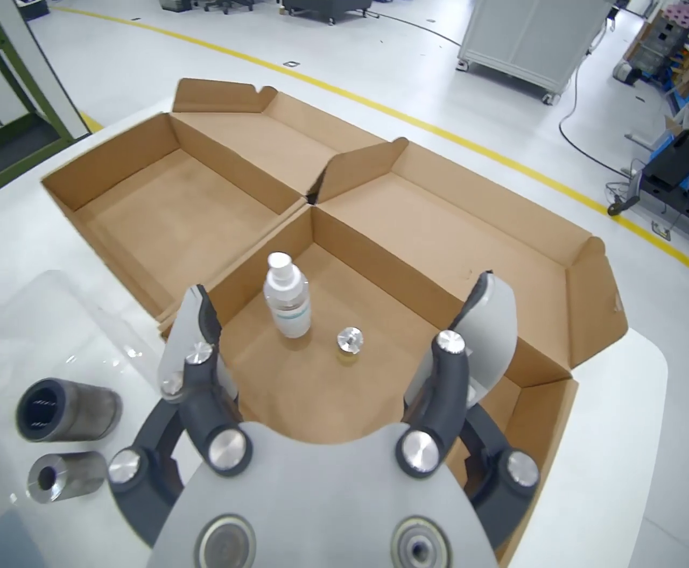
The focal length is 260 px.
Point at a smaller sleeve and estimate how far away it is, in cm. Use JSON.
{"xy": [64, 475], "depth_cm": 18.7}
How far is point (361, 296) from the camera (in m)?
0.323
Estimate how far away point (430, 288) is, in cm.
27.1
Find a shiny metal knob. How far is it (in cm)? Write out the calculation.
Position in the image: (349, 340)
Edge pixels: (350, 327), (350, 354)
Apparent span = 354 − 327 = 27 px
True span ≈ 2.6 cm
Depth = focal length × true span / apparent span = 260 × 2.6 / 27 = 25.0 cm
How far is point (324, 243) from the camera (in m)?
0.347
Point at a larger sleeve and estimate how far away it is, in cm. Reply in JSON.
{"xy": [64, 409], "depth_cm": 19.3}
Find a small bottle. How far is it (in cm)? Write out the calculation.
Position in the image: (288, 306)
Edge pixels: (264, 297), (309, 293)
Apparent span = √((309 − 264)² + (297 − 293)²) = 45 px
True span ≈ 3.7 cm
Depth = focal length × true span / apparent span = 260 × 3.7 / 45 = 21.4 cm
